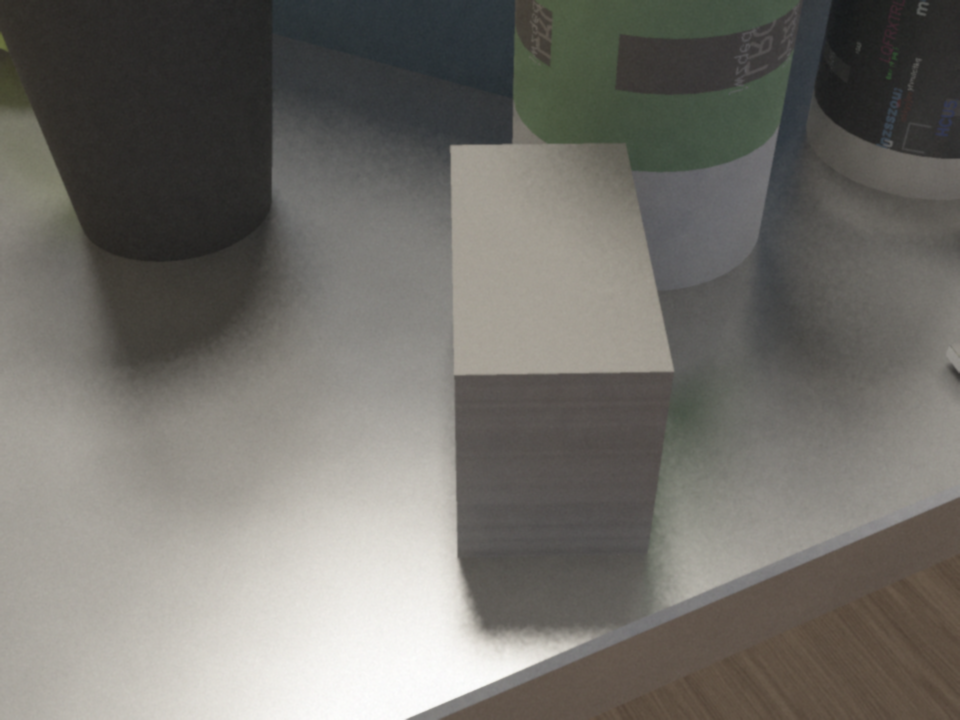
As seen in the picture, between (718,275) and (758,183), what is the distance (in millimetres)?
29

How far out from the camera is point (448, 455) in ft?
0.992

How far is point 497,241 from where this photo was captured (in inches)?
10.78

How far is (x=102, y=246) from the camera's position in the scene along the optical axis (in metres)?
0.363

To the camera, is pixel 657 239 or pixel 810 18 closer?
pixel 657 239

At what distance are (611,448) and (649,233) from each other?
3.89 inches

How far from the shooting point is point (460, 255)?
27.0 cm

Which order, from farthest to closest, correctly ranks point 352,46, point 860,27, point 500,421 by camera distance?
point 352,46 > point 860,27 > point 500,421

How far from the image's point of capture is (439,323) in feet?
1.115

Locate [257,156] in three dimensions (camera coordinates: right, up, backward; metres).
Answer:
(-0.064, 0.059, -0.356)

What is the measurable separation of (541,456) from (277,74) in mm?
239

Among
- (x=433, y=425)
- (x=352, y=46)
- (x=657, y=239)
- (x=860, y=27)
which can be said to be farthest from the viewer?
(x=352, y=46)

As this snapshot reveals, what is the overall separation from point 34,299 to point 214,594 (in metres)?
0.123

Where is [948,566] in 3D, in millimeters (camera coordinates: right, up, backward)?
(557, -246, -1466)

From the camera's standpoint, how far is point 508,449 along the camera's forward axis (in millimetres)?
255

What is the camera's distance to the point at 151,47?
1.010 feet

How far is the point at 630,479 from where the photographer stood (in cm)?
26.3

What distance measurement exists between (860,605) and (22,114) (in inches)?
48.10

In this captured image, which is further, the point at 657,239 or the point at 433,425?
the point at 657,239

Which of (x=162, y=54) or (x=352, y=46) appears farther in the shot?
(x=352, y=46)

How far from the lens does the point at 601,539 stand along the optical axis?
0.276m

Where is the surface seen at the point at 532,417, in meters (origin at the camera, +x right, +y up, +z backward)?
(0.011, -0.012, -0.249)

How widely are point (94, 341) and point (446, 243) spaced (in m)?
0.105
